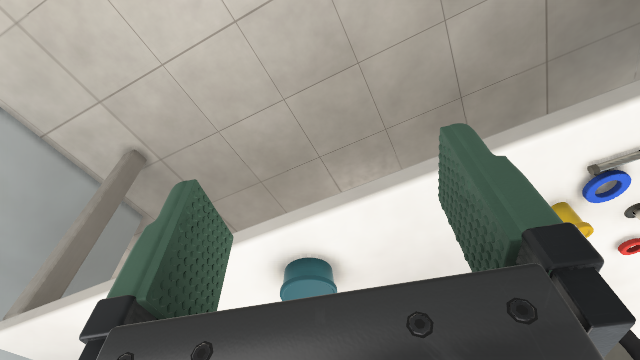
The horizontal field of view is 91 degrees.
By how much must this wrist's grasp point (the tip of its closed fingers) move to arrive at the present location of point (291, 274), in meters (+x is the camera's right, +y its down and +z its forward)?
(-0.052, 0.164, 0.426)

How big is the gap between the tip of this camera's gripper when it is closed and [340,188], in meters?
1.344

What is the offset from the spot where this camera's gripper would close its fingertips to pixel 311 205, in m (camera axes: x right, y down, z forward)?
(-0.016, 0.039, 0.398)

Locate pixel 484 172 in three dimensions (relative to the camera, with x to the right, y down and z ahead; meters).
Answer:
(0.048, -0.002, 0.090)

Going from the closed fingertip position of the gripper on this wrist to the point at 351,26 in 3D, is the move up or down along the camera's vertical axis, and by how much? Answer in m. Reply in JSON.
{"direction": "up", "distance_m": 0.499}

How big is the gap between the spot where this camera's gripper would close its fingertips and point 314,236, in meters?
0.416

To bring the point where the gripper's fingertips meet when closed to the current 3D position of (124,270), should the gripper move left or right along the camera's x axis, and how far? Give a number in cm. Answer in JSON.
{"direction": "left", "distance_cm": 6.0}

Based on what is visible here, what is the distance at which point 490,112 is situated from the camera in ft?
4.054

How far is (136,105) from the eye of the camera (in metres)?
1.160

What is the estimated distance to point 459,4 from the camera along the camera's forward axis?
0.979 metres

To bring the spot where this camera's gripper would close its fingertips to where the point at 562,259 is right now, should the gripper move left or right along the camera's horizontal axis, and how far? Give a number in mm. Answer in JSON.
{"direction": "right", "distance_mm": 50}

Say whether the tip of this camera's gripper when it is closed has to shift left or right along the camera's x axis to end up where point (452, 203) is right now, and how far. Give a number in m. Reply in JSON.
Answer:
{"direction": "right", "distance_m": 0.048}

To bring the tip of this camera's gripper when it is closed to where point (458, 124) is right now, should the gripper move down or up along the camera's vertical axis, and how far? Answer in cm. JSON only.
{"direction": "up", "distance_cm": 2.3}

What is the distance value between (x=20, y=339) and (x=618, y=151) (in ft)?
4.094

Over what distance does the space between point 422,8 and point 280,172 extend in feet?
2.691

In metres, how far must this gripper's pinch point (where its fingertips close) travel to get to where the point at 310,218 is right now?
0.385

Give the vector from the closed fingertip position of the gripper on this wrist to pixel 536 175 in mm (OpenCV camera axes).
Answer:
(320, -10, 332)

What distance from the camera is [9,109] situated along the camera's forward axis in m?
1.151

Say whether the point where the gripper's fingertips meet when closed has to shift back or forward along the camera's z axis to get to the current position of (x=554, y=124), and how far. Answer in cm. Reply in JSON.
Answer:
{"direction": "forward", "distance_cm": 28.7}

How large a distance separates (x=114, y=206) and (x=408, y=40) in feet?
3.805
